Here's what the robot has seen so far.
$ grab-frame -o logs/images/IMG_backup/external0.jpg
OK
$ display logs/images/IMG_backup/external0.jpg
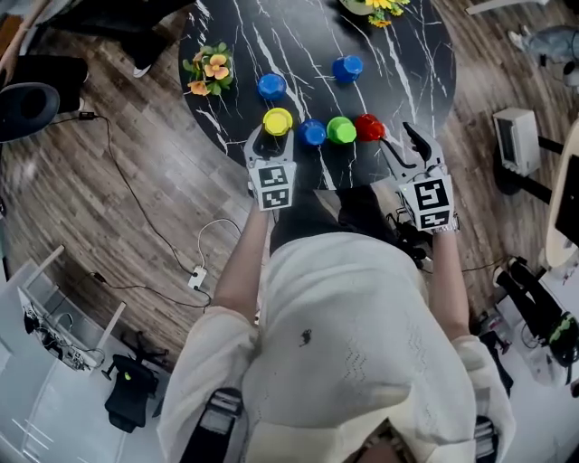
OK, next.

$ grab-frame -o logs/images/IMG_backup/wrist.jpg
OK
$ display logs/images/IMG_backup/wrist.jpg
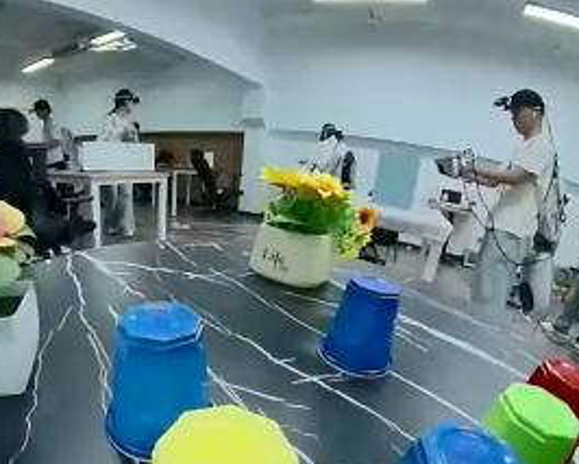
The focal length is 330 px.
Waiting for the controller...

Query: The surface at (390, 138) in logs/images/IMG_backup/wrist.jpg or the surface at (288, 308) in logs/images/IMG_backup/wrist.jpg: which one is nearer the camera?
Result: The surface at (288, 308) in logs/images/IMG_backup/wrist.jpg.
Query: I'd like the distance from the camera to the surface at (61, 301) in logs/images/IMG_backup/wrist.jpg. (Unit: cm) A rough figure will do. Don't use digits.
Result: Thirty-two centimetres.
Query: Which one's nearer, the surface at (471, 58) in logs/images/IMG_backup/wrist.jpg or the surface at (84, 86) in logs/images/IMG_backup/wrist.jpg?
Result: The surface at (471, 58) in logs/images/IMG_backup/wrist.jpg.
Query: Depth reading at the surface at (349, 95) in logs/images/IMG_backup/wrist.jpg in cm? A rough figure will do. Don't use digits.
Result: Four hundred ninety-four centimetres.
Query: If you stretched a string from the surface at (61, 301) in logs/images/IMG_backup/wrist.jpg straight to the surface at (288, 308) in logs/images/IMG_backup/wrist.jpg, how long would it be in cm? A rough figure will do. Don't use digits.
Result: Twenty-eight centimetres.
